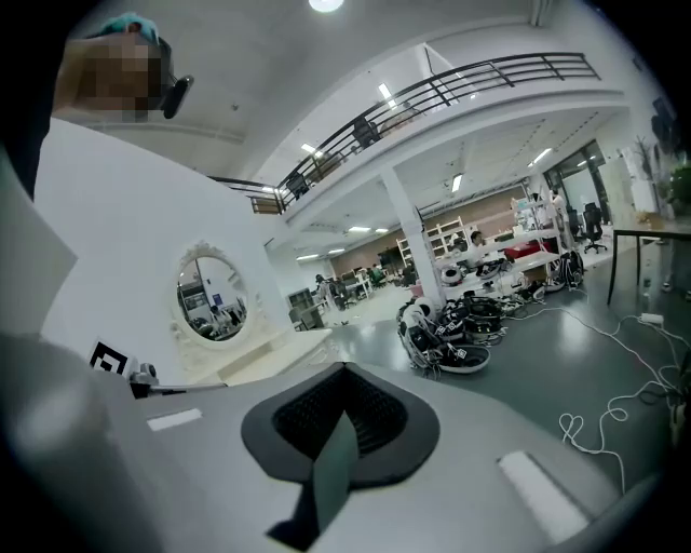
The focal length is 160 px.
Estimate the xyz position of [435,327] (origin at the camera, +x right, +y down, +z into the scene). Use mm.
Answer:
(977, 498, 1638)

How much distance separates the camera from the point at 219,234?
95.4 centimetres

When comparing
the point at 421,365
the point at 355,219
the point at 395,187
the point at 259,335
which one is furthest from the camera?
the point at 355,219

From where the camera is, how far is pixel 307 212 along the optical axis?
122.02 inches

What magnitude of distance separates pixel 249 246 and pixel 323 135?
13.093 ft

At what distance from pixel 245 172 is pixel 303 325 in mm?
4344

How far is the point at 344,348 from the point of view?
241.9cm

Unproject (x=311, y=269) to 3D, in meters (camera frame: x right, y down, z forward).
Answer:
(-1.153, -0.426, 5.241)

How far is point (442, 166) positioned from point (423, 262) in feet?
7.611

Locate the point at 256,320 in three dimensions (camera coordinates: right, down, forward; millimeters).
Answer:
(-635, 264, 1049)

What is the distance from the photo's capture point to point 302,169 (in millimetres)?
3171

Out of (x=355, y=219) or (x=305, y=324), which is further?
(x=355, y=219)

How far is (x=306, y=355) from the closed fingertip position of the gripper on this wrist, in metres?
0.853

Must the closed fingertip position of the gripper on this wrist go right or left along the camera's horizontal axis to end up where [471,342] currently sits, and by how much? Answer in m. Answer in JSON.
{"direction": "right", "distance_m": 1.202}

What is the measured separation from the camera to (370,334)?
8.501 feet

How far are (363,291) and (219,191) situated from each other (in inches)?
208.89

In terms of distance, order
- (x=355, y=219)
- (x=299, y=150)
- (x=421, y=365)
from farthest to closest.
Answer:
(x=355, y=219), (x=299, y=150), (x=421, y=365)

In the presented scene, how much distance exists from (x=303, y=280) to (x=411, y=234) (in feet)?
11.976

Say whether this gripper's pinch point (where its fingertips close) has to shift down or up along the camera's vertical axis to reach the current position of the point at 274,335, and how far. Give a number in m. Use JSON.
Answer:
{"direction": "down", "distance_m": 0.318}

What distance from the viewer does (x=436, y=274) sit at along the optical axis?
2268 millimetres

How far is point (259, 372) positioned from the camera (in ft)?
2.402

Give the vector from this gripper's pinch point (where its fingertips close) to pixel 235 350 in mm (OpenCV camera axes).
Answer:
(-696, 377, 771)

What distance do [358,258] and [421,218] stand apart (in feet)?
12.044

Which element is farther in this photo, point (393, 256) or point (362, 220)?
point (393, 256)

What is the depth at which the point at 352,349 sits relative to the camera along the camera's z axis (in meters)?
2.299

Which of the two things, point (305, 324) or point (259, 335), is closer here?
point (259, 335)

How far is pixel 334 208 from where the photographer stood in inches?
131.04
